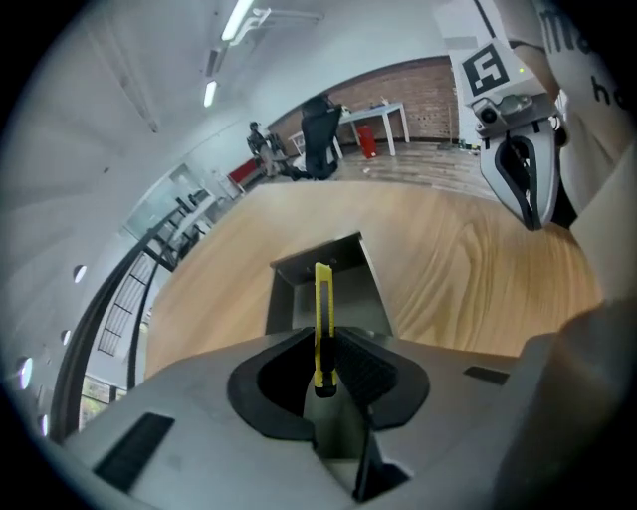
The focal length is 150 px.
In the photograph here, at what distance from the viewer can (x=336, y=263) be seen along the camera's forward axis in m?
0.184

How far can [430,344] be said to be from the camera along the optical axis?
109 millimetres

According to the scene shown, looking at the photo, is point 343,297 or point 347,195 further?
point 347,195

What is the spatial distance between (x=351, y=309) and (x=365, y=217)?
15.7 cm

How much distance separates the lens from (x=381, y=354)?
60mm

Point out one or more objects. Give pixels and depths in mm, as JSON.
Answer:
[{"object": "yellow utility knife", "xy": [321, 322], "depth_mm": 111}, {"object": "open grey box", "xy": [356, 296], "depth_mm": 166}]

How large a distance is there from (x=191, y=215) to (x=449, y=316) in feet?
8.156

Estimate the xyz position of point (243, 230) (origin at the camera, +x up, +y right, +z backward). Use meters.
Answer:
(0.073, -0.240, -0.431)

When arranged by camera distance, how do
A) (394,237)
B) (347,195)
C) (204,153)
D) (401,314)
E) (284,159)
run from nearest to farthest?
(401,314)
(394,237)
(347,195)
(284,159)
(204,153)

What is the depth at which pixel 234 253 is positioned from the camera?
0.364 metres

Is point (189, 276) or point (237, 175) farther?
point (237, 175)

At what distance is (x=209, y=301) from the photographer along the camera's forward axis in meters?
0.280

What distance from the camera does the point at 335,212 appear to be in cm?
29.0

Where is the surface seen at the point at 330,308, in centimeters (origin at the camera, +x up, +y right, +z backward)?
(-4.2, 0.7, -11.2)

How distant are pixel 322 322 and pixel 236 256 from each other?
0.323 m

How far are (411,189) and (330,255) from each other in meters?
0.210

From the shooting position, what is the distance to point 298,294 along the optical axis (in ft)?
0.654

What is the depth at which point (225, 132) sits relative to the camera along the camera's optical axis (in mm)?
3401
